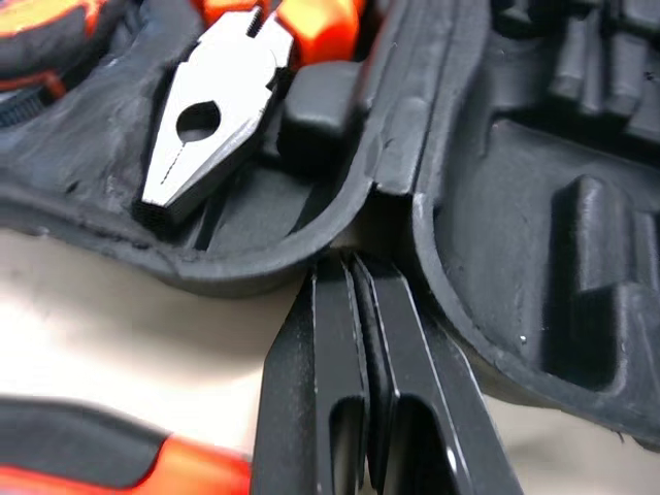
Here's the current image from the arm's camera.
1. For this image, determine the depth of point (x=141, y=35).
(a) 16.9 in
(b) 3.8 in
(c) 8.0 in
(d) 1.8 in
b
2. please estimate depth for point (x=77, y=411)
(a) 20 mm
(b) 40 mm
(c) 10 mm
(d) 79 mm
d
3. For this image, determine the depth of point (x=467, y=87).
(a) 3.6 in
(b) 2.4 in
a
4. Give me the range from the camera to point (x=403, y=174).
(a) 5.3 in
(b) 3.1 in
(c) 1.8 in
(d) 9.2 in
b
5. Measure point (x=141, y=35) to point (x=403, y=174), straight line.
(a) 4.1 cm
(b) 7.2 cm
b
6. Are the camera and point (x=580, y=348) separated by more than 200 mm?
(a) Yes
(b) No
b
